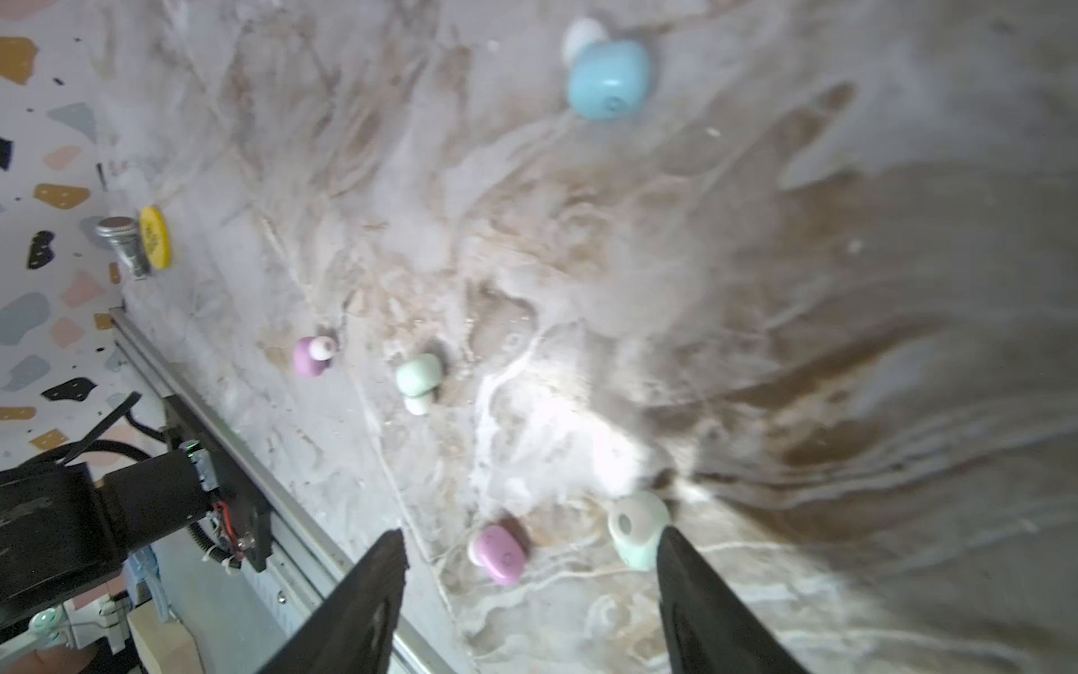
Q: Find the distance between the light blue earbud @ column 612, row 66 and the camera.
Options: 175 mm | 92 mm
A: 92 mm
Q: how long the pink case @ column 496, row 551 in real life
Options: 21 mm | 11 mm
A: 21 mm
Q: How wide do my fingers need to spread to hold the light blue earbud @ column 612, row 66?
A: 20 mm
